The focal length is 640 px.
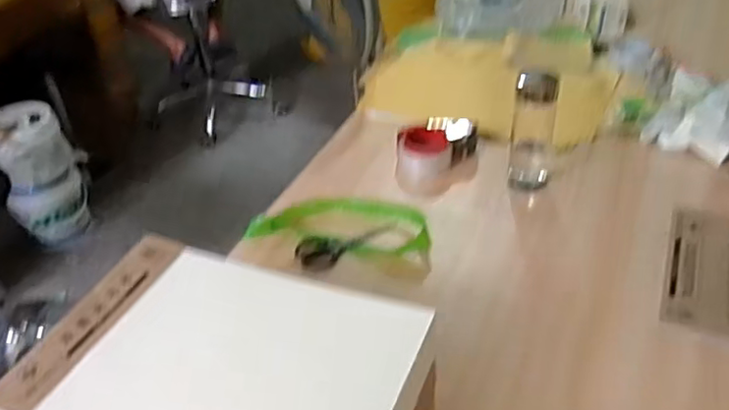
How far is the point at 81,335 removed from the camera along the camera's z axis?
65.9 centimetres

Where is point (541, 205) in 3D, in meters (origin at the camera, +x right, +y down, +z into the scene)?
(0.281, 0.002, 1.025)

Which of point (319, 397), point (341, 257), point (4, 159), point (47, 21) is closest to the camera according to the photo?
point (319, 397)

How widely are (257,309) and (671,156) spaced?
772mm

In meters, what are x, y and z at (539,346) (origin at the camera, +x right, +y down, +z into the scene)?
(0.221, 0.179, 0.807)

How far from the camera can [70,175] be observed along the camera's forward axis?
212.8 centimetres

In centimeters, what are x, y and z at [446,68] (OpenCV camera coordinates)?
(17.2, -28.6, 136.3)

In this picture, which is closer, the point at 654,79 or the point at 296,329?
the point at 296,329

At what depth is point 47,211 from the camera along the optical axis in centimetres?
212.7

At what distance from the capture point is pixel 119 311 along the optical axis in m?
0.685

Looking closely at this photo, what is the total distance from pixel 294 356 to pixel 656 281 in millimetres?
504

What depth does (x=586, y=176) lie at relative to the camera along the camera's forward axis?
1.068m

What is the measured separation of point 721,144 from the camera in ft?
3.416

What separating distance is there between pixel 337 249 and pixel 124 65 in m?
2.127

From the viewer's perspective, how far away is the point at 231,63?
9.013 ft

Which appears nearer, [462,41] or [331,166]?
[331,166]

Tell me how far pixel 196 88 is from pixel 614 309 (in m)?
2.270

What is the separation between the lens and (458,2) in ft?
4.590

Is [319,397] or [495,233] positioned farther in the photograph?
[495,233]

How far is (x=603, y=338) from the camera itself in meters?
0.800

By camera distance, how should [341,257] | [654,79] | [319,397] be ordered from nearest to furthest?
[319,397] → [341,257] → [654,79]

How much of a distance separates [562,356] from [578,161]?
42.2cm

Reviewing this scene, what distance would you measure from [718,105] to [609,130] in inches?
7.00
